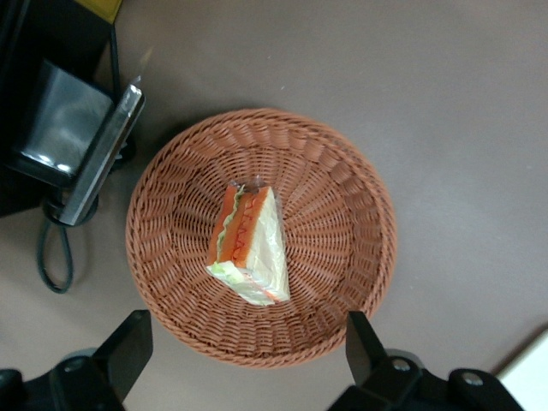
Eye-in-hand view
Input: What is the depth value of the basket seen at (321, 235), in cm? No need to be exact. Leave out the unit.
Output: 39
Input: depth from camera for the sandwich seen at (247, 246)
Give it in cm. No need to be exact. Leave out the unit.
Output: 29
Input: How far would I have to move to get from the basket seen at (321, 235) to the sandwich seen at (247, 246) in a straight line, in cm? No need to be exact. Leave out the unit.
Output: 13
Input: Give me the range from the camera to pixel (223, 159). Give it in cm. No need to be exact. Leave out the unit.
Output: 38
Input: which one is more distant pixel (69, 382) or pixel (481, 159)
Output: pixel (481, 159)
